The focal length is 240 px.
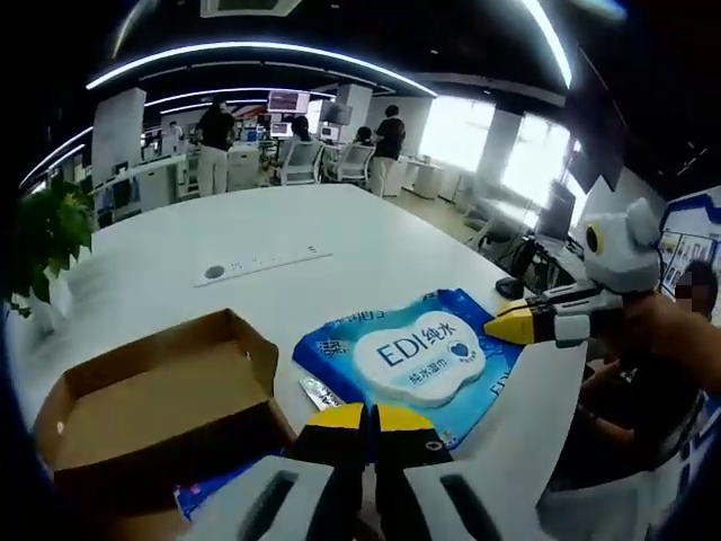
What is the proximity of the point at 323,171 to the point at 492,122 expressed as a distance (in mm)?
3211

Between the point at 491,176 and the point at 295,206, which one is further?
the point at 491,176

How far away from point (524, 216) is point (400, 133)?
1933 mm

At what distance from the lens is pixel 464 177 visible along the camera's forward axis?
12.630 feet

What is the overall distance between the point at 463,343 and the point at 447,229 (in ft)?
10.434

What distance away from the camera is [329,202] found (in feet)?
2.592

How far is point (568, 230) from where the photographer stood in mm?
733

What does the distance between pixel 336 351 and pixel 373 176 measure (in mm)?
3374

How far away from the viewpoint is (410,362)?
15.0cm

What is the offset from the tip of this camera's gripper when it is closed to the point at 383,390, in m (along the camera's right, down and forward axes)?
(0.010, 0.005, 0.006)

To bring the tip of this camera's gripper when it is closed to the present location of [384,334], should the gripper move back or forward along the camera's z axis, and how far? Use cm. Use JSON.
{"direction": "forward", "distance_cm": 4.2}

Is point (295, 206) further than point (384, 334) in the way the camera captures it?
Yes

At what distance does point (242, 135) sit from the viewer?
365.1 centimetres

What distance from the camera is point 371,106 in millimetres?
4604

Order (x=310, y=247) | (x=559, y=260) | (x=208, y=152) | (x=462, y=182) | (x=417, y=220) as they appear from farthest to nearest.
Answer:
1. (x=462, y=182)
2. (x=208, y=152)
3. (x=417, y=220)
4. (x=559, y=260)
5. (x=310, y=247)

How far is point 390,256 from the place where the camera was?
0.542 m

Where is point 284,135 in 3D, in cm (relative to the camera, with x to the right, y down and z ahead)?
(-114.1, -207.4, 244.7)

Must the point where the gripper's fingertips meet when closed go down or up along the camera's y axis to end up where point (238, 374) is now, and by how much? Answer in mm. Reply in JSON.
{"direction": "down", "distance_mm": 22}

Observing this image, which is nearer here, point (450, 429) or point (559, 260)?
point (450, 429)

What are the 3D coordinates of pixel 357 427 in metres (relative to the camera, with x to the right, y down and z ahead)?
(-0.006, 0.053, 0.084)

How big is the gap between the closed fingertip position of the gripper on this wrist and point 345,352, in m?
0.030

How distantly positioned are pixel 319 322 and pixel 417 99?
222.58 inches

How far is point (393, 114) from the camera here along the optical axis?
252.7cm

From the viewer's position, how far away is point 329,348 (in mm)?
146

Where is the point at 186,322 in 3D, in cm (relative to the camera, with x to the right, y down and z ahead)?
(-21.7, 3.3, 21.4)

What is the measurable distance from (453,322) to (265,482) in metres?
0.181

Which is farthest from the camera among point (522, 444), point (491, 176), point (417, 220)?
point (491, 176)
